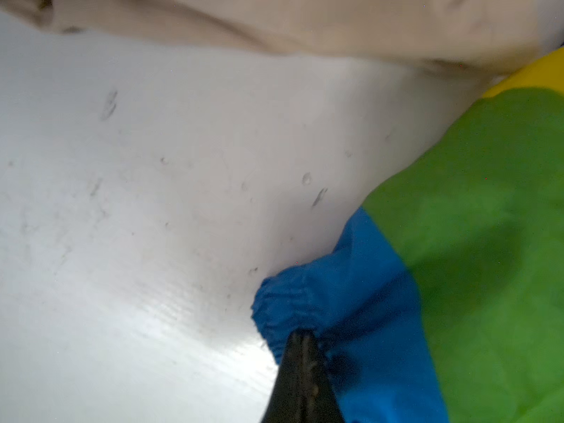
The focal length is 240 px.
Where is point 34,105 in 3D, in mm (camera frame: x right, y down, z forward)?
(-100, -40, 104)

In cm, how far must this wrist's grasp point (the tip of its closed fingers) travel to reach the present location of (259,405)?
5.0

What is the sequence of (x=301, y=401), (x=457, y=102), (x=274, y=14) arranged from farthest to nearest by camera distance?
1. (x=457, y=102)
2. (x=274, y=14)
3. (x=301, y=401)

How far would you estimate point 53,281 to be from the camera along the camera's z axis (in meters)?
0.109

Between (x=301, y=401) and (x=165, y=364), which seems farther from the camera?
(x=165, y=364)

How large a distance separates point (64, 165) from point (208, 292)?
0.078 meters

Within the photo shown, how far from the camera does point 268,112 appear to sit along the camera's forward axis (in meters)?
0.106

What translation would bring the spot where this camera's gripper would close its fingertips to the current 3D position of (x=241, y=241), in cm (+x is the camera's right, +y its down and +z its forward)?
(-2.5, -3.6, 1.7)

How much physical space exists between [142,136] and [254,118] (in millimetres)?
48

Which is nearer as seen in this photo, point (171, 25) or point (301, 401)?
point (301, 401)

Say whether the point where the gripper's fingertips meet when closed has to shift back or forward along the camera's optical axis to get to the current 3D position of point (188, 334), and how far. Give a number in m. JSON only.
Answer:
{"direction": "forward", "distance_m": 0.020}

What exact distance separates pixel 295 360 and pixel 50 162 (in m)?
0.122

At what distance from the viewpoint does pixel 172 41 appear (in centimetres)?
10.1

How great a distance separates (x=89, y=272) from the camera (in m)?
0.109

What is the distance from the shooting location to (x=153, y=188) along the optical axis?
0.108 m

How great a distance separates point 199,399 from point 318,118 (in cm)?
13.5

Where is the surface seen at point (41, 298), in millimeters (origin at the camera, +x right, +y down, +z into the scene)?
(-101, 34, 109)

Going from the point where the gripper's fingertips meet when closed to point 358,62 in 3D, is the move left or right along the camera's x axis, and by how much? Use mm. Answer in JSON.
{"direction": "right", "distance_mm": 29}

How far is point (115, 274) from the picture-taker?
0.361 feet

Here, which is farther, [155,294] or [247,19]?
[155,294]

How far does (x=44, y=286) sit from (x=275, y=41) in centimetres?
13.8

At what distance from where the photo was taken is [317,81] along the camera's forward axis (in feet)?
0.347

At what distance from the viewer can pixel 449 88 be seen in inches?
4.20

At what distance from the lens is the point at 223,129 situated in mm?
107

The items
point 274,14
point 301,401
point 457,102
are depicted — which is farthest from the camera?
point 457,102

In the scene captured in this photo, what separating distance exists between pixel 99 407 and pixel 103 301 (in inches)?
1.78

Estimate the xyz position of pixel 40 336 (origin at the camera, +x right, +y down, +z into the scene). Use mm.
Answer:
(-102, 50, 110)
